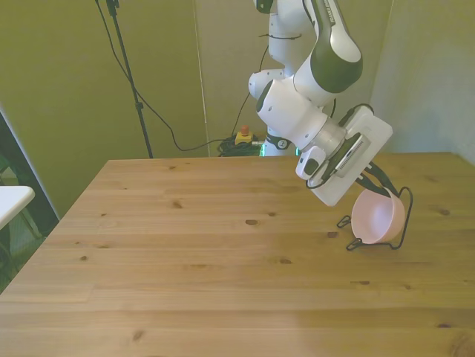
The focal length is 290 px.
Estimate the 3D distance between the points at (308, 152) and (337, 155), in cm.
5.5
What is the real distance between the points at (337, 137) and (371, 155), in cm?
8.5
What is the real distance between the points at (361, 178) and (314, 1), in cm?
36.0
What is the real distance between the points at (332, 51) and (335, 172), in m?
0.223
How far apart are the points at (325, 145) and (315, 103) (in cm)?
9.4
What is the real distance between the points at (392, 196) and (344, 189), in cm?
10.2
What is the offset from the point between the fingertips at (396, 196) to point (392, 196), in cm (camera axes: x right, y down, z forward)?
-1.3, -0.1, -1.1
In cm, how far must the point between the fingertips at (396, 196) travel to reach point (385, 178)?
5.0
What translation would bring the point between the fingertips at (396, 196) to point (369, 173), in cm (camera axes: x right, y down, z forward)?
-6.2, -4.7, -1.5
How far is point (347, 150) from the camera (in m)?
0.580
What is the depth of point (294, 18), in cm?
65.4
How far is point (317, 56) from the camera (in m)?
0.517
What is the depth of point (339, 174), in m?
0.585
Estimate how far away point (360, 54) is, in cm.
52.2
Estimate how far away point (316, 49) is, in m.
0.521
